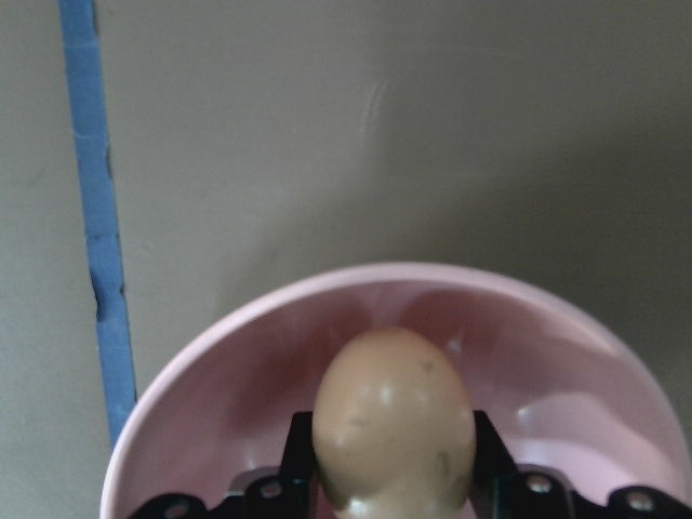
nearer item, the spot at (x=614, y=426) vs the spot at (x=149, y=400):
the spot at (x=149, y=400)
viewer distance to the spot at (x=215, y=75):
14 centimetres
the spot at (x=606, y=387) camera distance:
13 centimetres
